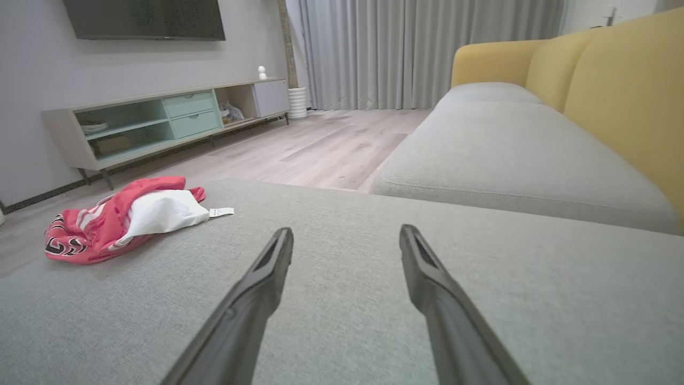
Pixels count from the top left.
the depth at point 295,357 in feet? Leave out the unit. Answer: 0.6
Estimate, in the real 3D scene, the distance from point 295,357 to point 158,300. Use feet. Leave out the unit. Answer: 0.5
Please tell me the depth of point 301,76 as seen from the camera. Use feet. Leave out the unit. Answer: 12.4
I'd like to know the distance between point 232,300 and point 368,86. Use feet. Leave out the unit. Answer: 12.9
